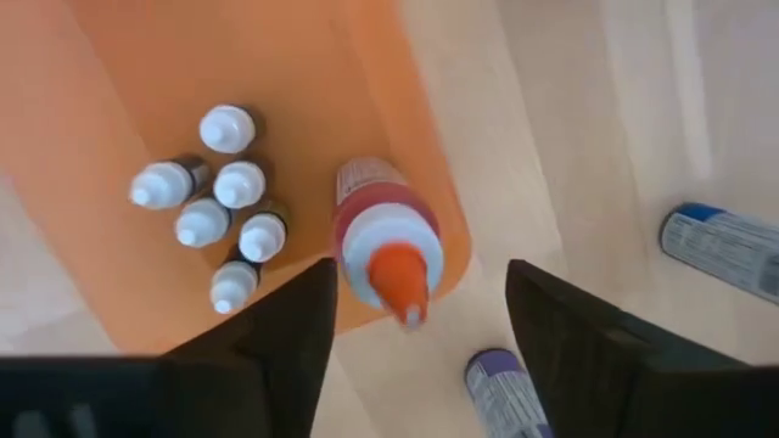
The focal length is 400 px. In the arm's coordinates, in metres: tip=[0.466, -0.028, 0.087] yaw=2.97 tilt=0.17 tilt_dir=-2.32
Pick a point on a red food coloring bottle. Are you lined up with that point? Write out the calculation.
Red food coloring bottle: pixel (380, 237)
Going straight down, the gripper lands at: (393, 216)
Gap right in the image ≈ -0.014 m
Gap up in the image ≈ 0.016 m (measured in the arm's xy plane; from this camera angle, the point appears below the landing spot)
Image right, in the arm's axes = (cos(yaw), sin(yaw)) = (cos(2.97), sin(2.97)) = (-0.985, 0.171)
Image up, in the arm's axes = (-sin(yaw), cos(yaw)) = (-0.171, -0.985)
Move = gap right × image right + gap up × image up = -0.014 × (-0.985, 0.171) + 0.016 × (-0.171, -0.985) = (0.011, -0.018) m
Goal = tip + move = (0.466, -0.028) + (0.011, -0.018) = (0.477, -0.046) m
Length of the move = √(0.011² + (-0.018)²) = 0.021 m
Lined up (within 0.02 m)? 0.021 ≥ 0.02, so no
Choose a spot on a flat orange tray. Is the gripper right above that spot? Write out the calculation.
Flat orange tray: pixel (145, 84)
Going straight down, the gripper lands at: (393, 216)
Gap right in the image ≈ -0.110 m
Gap up in the image ≈ 0.062 m
Image right, in the arm's axes = (cos(yaw), sin(yaw)) = (cos(2.97), sin(2.97)) = (-0.985, 0.171)
Image up, in the arm's axes = (-sin(yaw), cos(yaw)) = (-0.171, -0.985)
Move = gap right × image right + gap up × image up = -0.110 × (-0.985, 0.171) + 0.062 × (-0.171, -0.985) = (0.098, -0.080) m
Goal = tip + move = (0.466, -0.028) + (0.098, -0.080) = (0.564, -0.108) m
Length of the move = √(0.098² + (-0.080)²) = 0.127 m
Lined up (within 0.02 m)? 0.127 ≥ 0.02, so no
